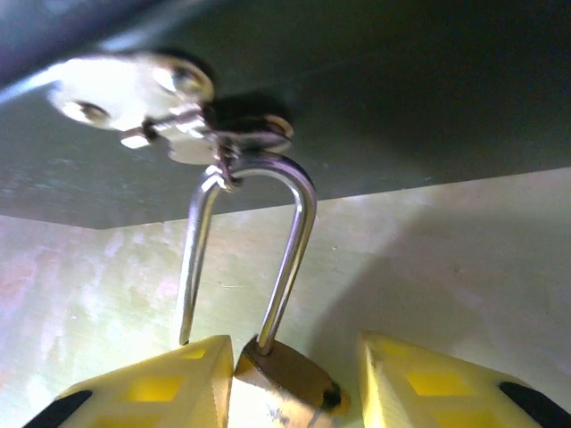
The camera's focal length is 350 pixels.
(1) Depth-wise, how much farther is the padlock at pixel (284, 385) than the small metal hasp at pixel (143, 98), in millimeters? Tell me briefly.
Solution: 35 mm behind.
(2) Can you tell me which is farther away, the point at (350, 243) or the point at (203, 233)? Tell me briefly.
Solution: the point at (350, 243)
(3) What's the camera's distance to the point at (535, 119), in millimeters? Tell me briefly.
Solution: Somewhere near 64 mm.
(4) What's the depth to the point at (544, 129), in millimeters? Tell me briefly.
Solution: About 68 mm from the camera.
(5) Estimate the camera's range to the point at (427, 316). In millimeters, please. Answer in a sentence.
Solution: Its depth is about 95 mm.
